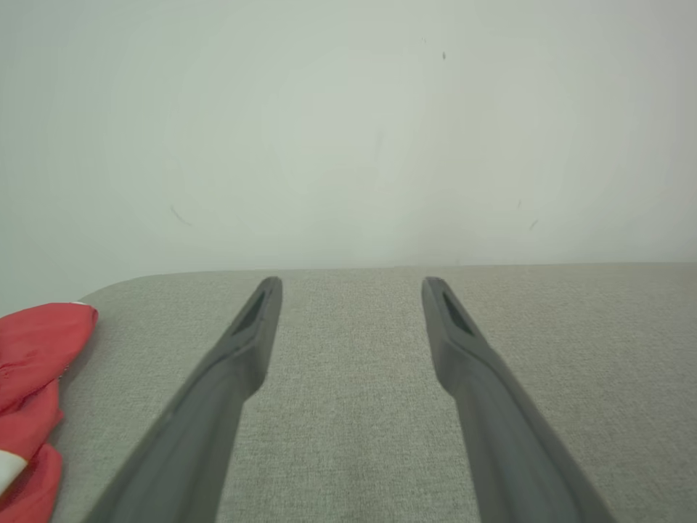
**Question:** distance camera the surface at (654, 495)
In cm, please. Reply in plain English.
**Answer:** In camera coordinates, the surface at (654, 495) has a depth of 17.1 cm.

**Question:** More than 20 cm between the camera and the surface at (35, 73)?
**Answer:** yes

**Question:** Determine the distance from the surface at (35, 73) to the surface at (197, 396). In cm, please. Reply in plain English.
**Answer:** The direct distance between the surface at (35, 73) and the surface at (197, 396) works out to 61.4 cm.

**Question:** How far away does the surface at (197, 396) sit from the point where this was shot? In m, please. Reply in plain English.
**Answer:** The surface at (197, 396) sits 0.066 m from the camera.

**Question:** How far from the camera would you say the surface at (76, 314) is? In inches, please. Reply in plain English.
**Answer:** The surface at (76, 314) lies at roughly 11.5 in from the camera.

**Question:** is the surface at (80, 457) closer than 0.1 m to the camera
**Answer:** no

